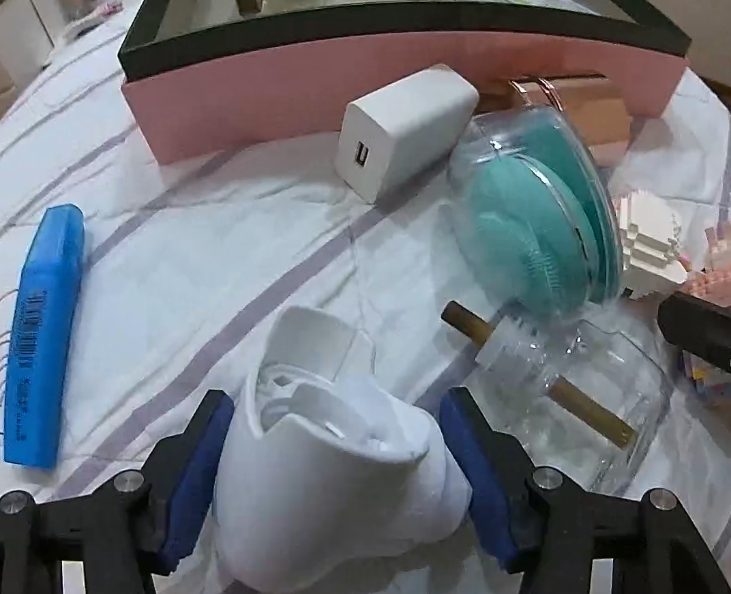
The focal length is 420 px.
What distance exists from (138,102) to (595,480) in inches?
8.36

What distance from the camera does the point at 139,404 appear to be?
11.7 centimetres

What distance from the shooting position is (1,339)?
0.400ft

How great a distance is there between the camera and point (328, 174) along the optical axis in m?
0.161

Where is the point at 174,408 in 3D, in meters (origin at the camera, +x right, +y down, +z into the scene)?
(-0.059, 0.035, 0.117)

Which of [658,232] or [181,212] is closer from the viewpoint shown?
[658,232]

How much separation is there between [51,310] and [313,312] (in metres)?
0.098

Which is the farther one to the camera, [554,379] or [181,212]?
[181,212]

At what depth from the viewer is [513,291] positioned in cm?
12.6

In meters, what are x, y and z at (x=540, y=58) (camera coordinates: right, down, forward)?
(0.081, -0.105, 0.155)

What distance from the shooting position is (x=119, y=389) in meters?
0.119

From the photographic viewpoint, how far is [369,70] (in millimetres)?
150

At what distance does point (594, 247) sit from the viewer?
111 mm

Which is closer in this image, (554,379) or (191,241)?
(554,379)

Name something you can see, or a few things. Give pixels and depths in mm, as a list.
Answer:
- white plastic gadget (335, 453): 71 mm

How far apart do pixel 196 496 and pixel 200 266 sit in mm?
85

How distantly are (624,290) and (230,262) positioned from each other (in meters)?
0.146

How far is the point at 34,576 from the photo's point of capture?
42 mm
